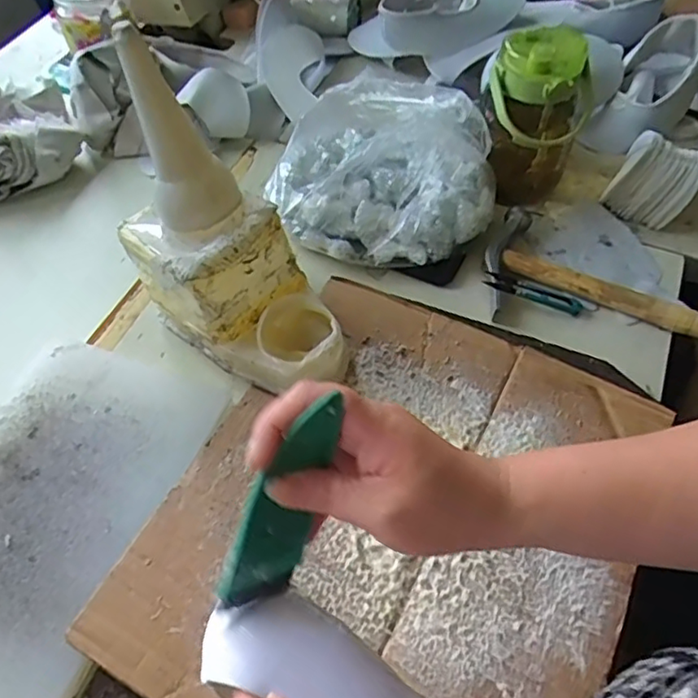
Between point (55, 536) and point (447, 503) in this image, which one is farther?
point (55, 536)

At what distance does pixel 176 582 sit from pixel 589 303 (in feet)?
1.513

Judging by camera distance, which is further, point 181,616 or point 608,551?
point 181,616

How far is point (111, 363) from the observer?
56.3 centimetres

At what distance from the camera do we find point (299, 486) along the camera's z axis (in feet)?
0.990

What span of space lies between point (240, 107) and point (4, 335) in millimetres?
377

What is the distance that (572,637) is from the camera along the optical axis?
17.05 inches

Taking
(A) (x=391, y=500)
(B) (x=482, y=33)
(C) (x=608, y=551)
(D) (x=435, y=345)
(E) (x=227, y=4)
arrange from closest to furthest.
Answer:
(A) (x=391, y=500) < (C) (x=608, y=551) < (D) (x=435, y=345) < (B) (x=482, y=33) < (E) (x=227, y=4)

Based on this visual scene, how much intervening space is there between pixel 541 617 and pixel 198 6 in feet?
3.002

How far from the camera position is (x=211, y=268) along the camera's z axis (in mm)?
487

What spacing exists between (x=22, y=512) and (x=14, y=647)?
102mm

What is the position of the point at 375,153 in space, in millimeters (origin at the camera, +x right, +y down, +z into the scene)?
(28, -207, 647)

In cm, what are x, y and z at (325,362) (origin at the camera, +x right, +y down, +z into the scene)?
(-2.0, 1.1, 51.7)

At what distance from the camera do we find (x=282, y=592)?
1.101 ft

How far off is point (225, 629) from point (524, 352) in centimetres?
36.2

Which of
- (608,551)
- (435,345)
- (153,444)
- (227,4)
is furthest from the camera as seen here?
(227,4)

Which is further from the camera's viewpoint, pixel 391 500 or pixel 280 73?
pixel 280 73

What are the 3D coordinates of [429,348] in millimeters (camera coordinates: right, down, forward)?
(75, 0, 572)

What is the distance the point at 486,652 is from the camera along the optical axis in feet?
1.409

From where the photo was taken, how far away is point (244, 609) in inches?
12.86

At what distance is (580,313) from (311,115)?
351mm

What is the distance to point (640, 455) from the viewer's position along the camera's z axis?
31.0cm

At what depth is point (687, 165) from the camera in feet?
2.178
